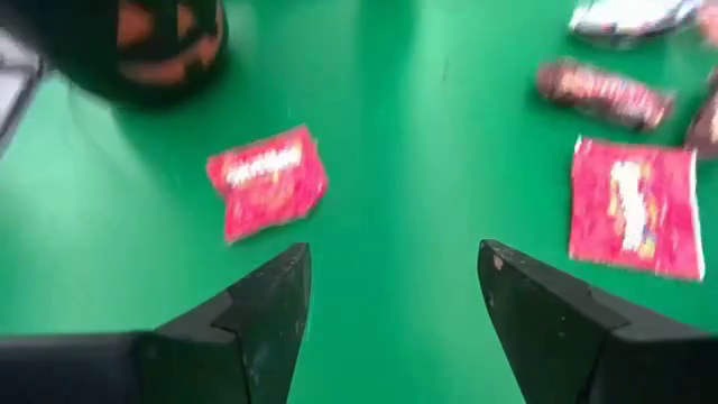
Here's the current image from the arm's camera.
- forward gap from the gripper tips along the gripper's axis to the dark brown-red candy bar @ (x=574, y=84): 7.5 inches
- TCP to the bright red candy packet @ (x=634, y=222) along tool axis: 4.7 inches
- fingers-to-dark brown-red candy bar @ (x=574, y=84) vertical offset, gripper frame: up: 1.6 inches
- the dark brown-red candy bar @ (x=574, y=84) left/right of gripper: right
